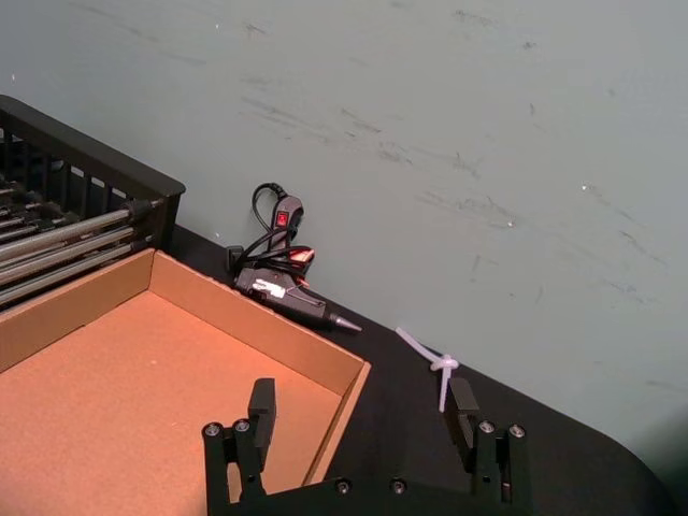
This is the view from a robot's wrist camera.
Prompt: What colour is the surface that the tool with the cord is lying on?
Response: black

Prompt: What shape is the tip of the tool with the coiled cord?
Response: cone-shaped, tapering to a point

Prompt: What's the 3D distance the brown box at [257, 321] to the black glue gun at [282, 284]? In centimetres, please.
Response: 6.0cm.

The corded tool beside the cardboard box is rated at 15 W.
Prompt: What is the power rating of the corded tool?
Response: 15 W

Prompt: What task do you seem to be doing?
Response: possibly picking up the white tie

